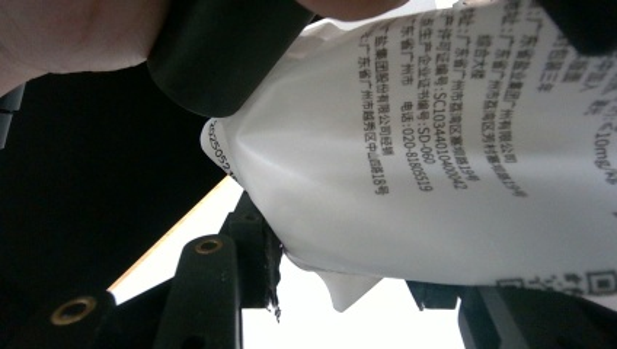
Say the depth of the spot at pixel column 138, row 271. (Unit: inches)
14.2 inches
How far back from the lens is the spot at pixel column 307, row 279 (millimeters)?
272 millimeters
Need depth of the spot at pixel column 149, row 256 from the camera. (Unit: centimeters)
37.9 centimeters
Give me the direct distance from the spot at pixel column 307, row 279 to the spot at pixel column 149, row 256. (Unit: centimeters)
21.9 centimeters
